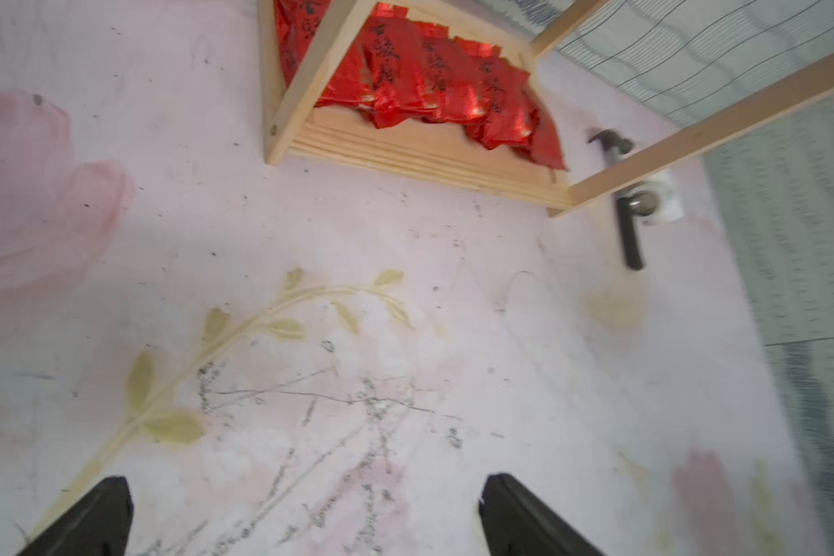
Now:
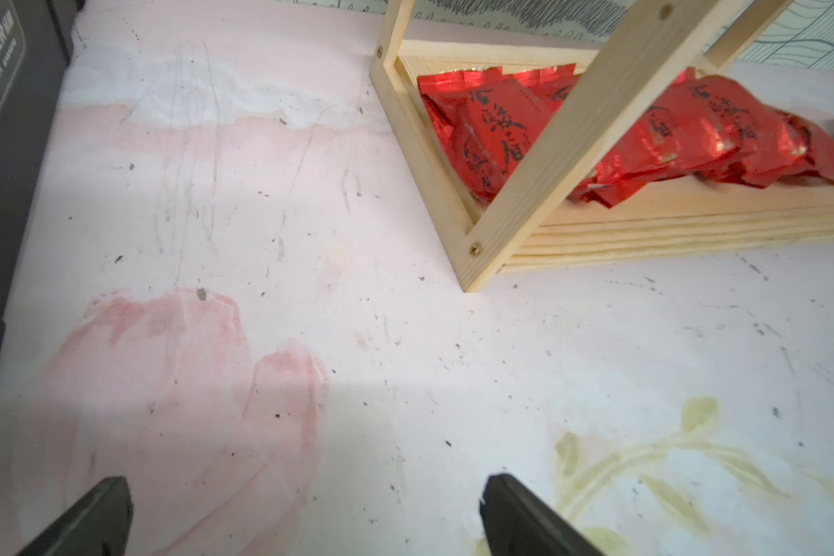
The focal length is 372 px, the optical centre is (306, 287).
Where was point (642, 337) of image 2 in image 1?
[379, 227]
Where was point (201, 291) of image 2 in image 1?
[37, 97]
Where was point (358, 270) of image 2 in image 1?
[184, 122]
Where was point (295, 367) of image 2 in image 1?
[109, 177]
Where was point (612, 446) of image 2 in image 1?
[325, 282]
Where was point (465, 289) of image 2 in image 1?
[266, 161]
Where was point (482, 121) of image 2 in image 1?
[301, 27]
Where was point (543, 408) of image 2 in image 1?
[290, 250]
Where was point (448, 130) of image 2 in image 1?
[285, 28]
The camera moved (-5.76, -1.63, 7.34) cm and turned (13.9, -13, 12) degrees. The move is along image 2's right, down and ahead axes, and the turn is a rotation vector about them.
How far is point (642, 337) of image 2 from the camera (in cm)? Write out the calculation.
Match in image 1: (379, 227)
Lens distortion: small
Corrected for the turn = (379, 227) rotated by (-13.9, 13, -12) degrees = (465, 293)
Disparity in x = 465 - 642 = -177 px
Pixels from centre = 465 - 306 = 159 px
Depth = (focal length * move right - pixels from centre * move ahead) / disparity = (372 * (-5.76) - 159 * 7.34) / (-177) = (-2142.72 - 1167.06) / (-177) = -3309.78 / (-177) = 18.7 cm
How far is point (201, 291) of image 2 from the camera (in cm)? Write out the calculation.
Match in image 1: (37, 97)
Lens distortion: small, but non-square pixels can throw off triangulation
Estimated depth ~ 16.7 cm
